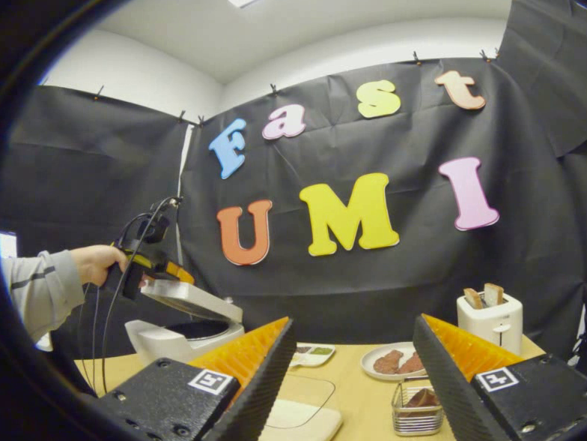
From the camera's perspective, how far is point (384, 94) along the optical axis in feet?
3.031

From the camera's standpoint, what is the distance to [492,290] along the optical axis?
40.6cm

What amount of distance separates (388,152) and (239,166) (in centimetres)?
72.2

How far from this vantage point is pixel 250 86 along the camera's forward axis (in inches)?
71.01

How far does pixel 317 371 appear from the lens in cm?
51.4

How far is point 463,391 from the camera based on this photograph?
49mm

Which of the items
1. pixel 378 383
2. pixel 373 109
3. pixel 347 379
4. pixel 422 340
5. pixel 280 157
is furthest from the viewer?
pixel 280 157

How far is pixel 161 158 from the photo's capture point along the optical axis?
47.49 inches

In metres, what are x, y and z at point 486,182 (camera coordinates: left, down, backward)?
(-0.688, -0.167, -0.662)

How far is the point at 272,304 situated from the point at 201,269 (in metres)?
0.439

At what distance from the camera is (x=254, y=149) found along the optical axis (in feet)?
3.861

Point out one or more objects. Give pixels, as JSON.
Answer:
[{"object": "wire chopstick holder", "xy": [416, 405]}, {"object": "white flat dish", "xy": [298, 424]}]

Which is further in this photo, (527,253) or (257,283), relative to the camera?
(257,283)

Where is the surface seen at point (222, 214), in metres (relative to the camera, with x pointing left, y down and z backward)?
(0.354, -0.036, -1.164)

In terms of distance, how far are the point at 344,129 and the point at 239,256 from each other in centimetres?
78.9

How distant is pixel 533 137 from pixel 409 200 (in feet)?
2.242

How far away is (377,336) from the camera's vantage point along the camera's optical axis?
76.2 centimetres

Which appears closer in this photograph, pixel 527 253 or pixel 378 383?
pixel 378 383
